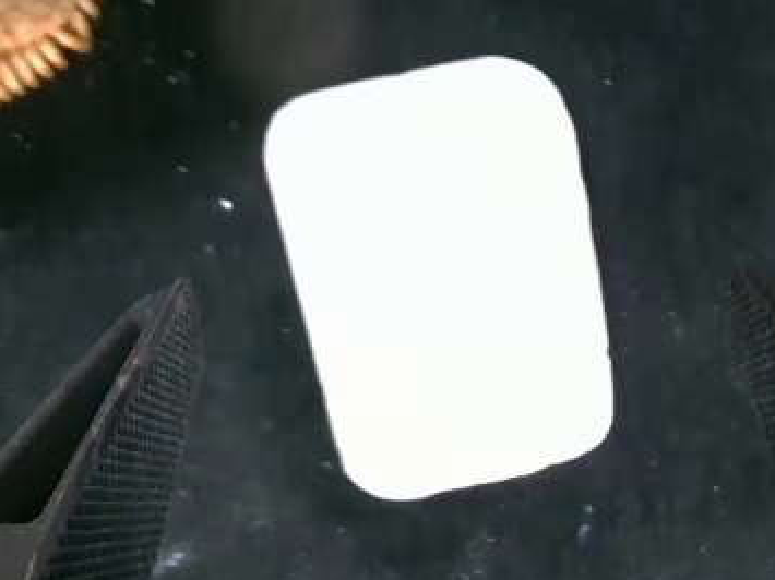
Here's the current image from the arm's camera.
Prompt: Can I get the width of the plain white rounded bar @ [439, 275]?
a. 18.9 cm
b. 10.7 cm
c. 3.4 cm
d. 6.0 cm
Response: d

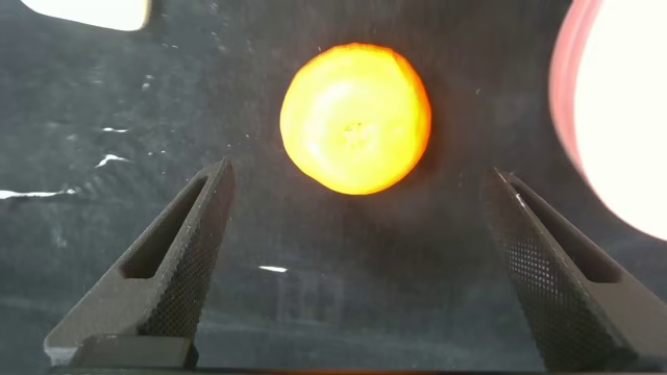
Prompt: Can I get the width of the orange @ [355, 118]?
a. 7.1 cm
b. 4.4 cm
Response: a

